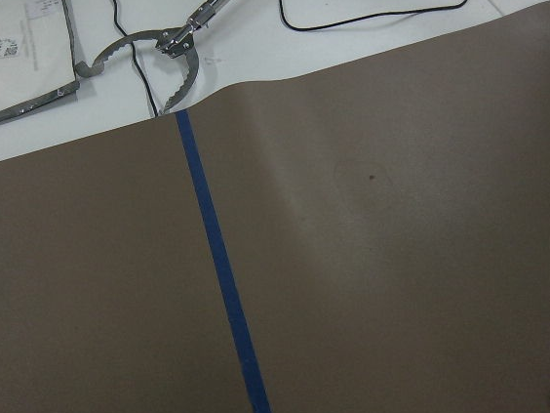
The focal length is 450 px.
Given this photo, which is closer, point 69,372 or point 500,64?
point 69,372

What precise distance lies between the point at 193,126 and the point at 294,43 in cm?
25.8

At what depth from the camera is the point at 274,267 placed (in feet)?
0.98

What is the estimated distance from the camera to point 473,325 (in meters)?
0.27

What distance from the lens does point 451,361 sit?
0.858ft

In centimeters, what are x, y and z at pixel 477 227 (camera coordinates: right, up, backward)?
(13.5, -1.4, -30.3)

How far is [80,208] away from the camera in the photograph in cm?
33.7

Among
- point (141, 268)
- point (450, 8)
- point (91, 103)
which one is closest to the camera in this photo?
point (141, 268)

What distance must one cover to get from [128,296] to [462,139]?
0.868 ft

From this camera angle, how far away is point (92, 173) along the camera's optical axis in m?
0.35

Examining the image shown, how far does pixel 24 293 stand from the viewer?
306 mm

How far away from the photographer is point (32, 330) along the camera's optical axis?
0.960 ft

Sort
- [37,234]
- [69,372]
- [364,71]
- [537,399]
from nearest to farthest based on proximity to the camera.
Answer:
1. [537,399]
2. [69,372]
3. [37,234]
4. [364,71]

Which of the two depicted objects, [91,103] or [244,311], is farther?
[91,103]

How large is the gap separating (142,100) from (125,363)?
343 mm

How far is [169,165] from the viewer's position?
35.0 cm

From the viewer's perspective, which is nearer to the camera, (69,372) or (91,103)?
(69,372)

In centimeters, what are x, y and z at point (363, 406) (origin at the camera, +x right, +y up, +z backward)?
(4.9, -11.2, -25.4)

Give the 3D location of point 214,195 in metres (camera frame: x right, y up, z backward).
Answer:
(-0.045, 0.008, -0.332)

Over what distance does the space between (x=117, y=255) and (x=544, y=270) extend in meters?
0.28

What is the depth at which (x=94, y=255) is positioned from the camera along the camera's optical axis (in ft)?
1.04

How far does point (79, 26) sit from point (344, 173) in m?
0.48

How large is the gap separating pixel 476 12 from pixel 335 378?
50.8cm
